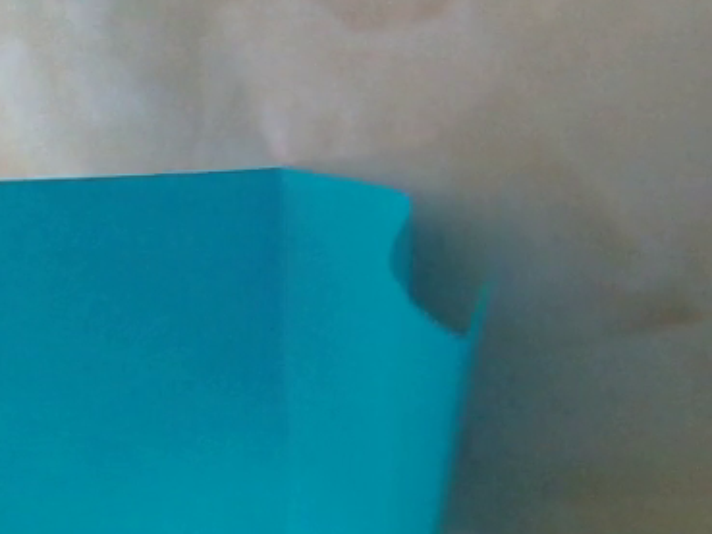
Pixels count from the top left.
What's the camera's distance to pixel (269, 419)?
About 122 millimetres.

is pixel (356, 243) closer than 140 millimetres to the camera
Yes or no?
Yes.

For this image, determine the depth of the paper plane @ (83, 461).
About 120 millimetres.

Distance from pixel (276, 340) to the paper plane @ (83, 461)?
About 36 millimetres.

